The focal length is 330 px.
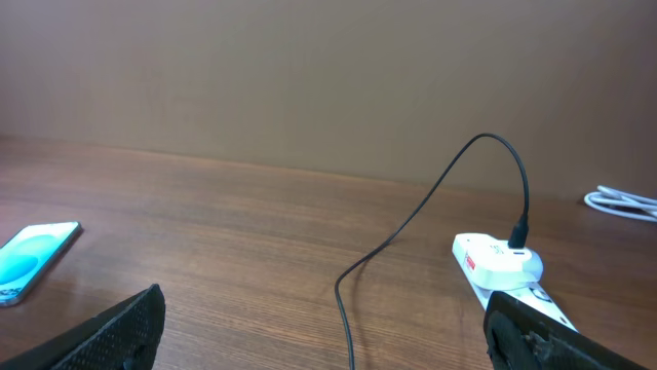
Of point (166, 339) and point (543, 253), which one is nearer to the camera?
point (166, 339)

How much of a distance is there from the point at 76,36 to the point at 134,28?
13.7 cm

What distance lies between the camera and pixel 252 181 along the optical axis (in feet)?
1.980

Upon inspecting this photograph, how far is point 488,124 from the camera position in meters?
0.540

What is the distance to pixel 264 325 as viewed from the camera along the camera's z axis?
12.52 inches

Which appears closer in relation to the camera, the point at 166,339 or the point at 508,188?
the point at 166,339

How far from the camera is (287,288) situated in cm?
36.3

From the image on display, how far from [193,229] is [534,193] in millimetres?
556

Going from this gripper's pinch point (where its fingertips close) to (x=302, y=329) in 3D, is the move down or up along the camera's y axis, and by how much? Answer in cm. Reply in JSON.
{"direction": "down", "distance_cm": 10.3}

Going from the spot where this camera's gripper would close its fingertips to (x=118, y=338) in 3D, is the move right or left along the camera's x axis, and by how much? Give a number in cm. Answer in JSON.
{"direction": "left", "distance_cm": 4.6}

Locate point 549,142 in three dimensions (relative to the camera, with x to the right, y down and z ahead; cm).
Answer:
(36.0, -6.7, 52.9)

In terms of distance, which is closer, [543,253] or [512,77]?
[543,253]

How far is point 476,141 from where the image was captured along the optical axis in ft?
1.825

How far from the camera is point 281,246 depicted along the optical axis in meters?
0.430

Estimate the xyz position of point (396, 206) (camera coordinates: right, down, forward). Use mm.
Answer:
(115, 36, 538)

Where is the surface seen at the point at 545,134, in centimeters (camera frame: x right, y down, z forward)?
(35.0, -7.9, 52.5)

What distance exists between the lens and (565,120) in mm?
511

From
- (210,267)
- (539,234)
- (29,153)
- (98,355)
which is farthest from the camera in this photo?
(29,153)

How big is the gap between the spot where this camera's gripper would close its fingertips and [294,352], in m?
0.230

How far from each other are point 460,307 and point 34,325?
414 mm

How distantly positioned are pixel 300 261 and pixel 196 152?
1.335ft

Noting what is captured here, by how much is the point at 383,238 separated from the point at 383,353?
17.7 centimetres

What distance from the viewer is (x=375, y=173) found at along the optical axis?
62.3 centimetres

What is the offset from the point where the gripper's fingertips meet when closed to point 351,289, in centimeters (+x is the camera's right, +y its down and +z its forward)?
(2.9, 8.1, 27.0)

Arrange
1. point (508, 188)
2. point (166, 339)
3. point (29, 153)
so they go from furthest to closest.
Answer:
point (29, 153) → point (508, 188) → point (166, 339)

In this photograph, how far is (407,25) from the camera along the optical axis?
1.656ft

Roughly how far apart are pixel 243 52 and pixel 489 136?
1.415ft
